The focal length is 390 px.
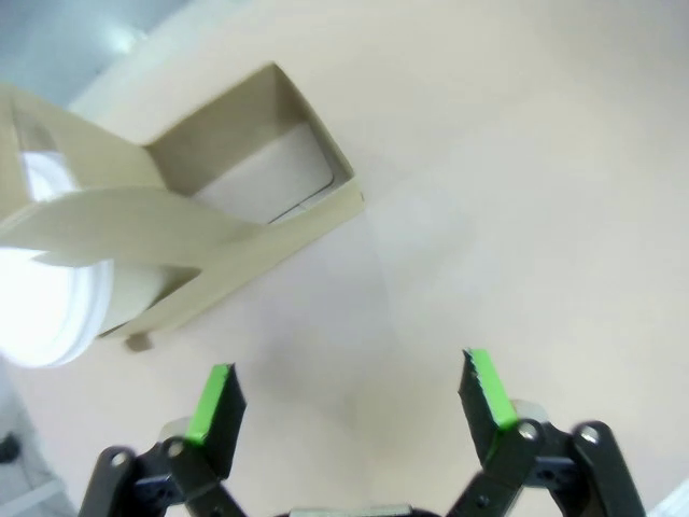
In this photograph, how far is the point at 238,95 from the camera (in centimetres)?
21.0

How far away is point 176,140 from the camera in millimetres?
217

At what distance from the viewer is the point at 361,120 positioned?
0.940ft

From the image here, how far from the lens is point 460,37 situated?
0.281 meters

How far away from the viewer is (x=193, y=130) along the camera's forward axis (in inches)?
8.58

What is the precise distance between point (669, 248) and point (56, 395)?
0.595 m

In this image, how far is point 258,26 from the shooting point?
302 mm

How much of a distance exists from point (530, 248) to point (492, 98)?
12.1 centimetres

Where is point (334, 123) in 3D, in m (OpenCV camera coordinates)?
(-0.008, -0.109, 0.289)

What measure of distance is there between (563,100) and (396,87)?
0.141m

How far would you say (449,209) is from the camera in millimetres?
276

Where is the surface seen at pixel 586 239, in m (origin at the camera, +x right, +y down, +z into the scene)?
(0.187, -0.019, 0.262)

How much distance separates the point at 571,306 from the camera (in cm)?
26.1

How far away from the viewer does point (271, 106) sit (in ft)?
0.794

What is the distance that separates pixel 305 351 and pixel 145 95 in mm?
275

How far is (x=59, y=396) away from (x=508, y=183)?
459 millimetres

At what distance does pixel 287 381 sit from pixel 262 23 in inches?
12.16

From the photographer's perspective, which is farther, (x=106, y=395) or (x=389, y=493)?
(x=106, y=395)

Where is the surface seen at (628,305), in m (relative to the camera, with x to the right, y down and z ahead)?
(0.228, 0.033, 0.254)

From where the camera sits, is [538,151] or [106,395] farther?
[106,395]
